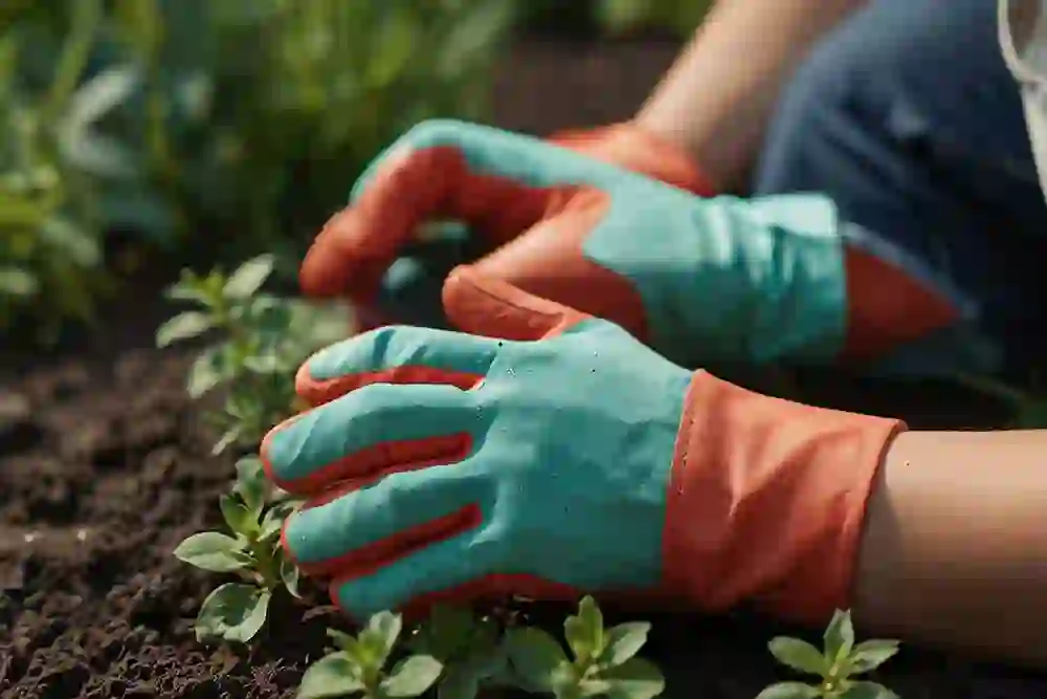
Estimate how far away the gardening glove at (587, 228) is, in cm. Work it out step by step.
Opposite edges: (349, 199), (956, 310)
Physical size ≈ 25.5 cm
Apparent size = sqrt((956 - 349)^2 + (310 - 199)^2) = 617 px
Focal length ≈ 2820 px
Depth = focal length * physical size / apparent size = 2820 * 25.5 / 617 = 116.5 cm
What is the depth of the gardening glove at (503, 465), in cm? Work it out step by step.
Opposite edges: (260, 445), (678, 445)
Physical size ≈ 15.2 cm
Apparent size = 678 - 260 = 418 px
Depth = focal length * physical size / apparent size = 2820 * 15.2 / 418 = 102.5 cm
